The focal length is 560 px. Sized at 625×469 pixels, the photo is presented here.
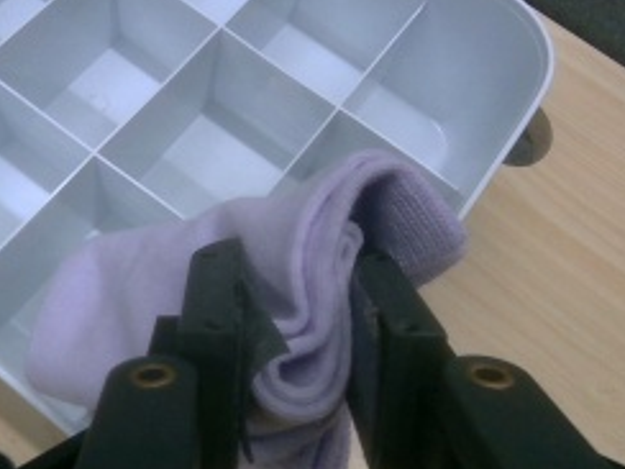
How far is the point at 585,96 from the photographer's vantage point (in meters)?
0.340

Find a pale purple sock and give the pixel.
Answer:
(295, 288)

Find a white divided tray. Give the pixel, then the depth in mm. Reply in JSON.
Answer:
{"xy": [511, 57], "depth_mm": 253}

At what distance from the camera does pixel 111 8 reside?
0.260m

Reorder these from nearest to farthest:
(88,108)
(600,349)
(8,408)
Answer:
(8,408), (88,108), (600,349)

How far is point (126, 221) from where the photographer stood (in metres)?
0.247

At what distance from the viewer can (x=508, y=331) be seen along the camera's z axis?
0.923ft

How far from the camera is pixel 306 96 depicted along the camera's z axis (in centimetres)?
23.6

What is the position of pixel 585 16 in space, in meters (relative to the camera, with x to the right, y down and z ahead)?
(0.543, -0.439, 1.217)

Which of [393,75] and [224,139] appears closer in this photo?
[224,139]

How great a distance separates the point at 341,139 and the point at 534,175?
0.413ft

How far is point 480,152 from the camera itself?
0.255m

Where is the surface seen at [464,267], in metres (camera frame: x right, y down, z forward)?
(0.074, 0.017, 0.288)

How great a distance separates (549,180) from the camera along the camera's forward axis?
1.035 ft

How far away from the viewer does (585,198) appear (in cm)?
31.7

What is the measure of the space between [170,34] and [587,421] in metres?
0.266

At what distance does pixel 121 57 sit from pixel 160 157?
0.062 m

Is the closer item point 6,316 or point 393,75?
point 6,316

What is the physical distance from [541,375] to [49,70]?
27.2 cm
